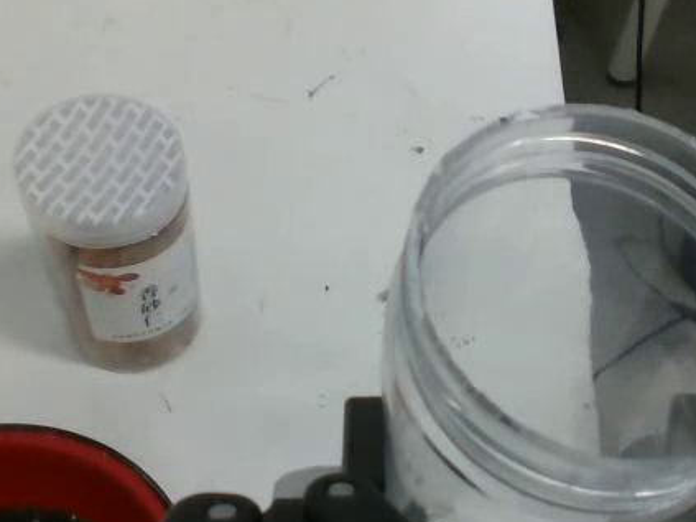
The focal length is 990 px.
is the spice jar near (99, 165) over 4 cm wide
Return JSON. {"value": true}
